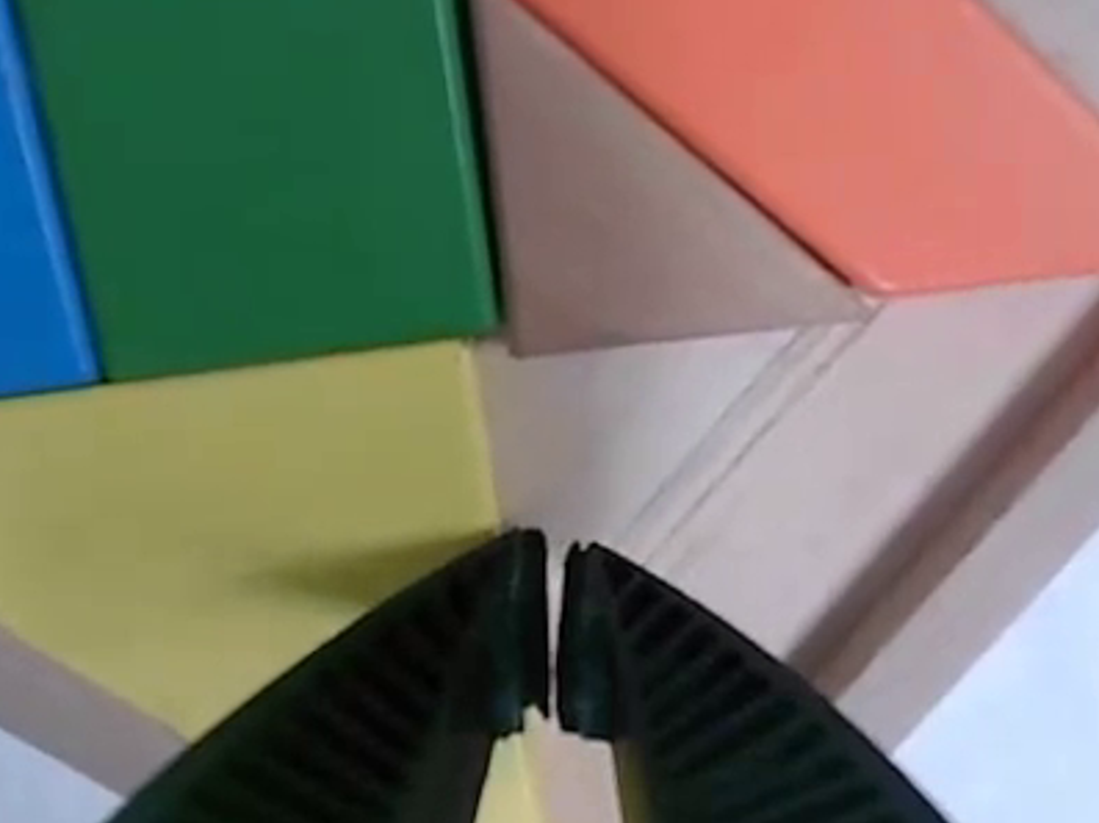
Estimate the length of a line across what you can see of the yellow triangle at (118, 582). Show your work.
Real size ≈ 3.3 cm
Endpoints: (92, 390), (136, 706)
Apparent size = √((136 − 92)² + (706 − 390)²) = 319 px
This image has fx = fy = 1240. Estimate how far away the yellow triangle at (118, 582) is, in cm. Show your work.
Depth = focal length × real size ÷ apparent size = 1240 × 3.3 ÷ 319 = 12.8 cm
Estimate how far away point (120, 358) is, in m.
0.115
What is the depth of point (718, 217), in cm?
11.6
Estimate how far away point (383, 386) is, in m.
0.120
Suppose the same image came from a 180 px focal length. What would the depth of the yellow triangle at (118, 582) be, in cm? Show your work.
Depth = focal length × real size ÷ apparent size = 180 × 3.3 ÷ 319 = 1.9 cm
